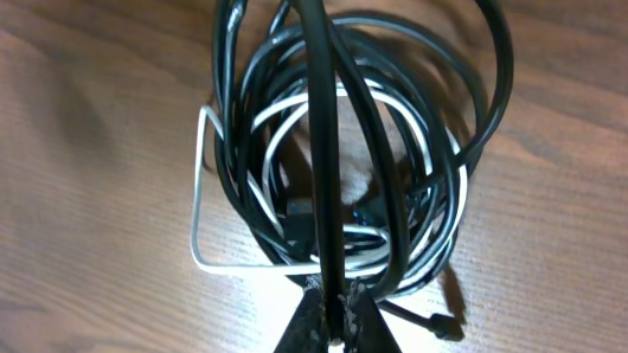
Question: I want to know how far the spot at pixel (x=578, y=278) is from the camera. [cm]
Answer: 17 cm.

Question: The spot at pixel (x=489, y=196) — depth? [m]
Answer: 0.17 m.

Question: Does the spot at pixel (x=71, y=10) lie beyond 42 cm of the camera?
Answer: No.

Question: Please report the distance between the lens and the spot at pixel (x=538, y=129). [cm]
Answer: 16 cm.

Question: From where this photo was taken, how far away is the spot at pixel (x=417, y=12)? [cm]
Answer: 16 cm.

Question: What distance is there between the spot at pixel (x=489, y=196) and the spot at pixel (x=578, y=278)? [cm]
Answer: 6 cm.

